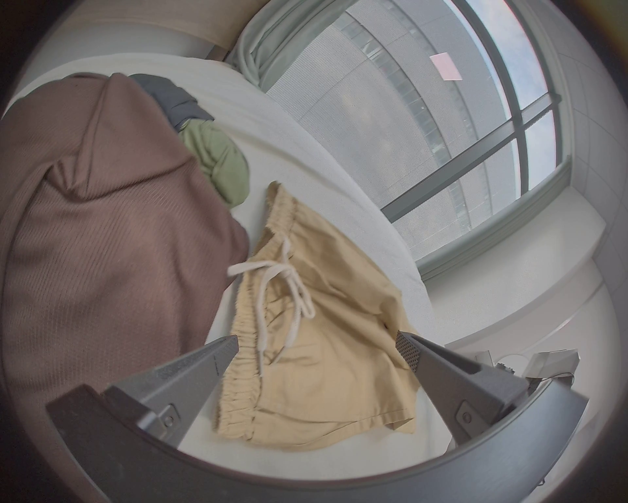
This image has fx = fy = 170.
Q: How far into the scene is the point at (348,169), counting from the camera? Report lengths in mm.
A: 1197
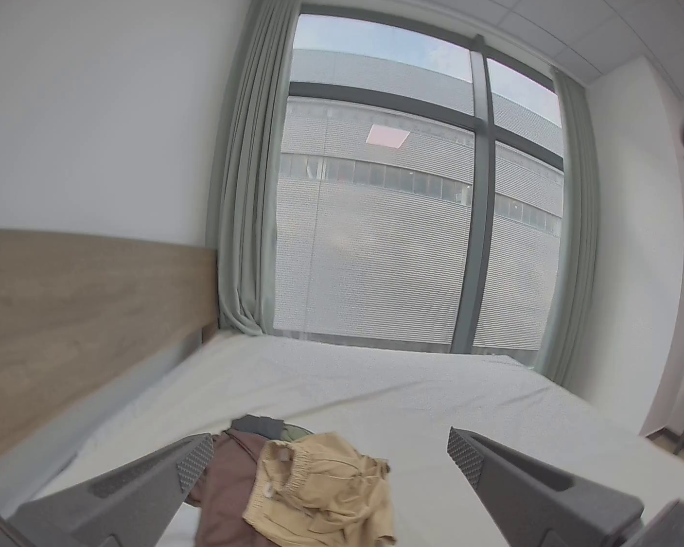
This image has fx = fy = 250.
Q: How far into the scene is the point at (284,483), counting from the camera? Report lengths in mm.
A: 347
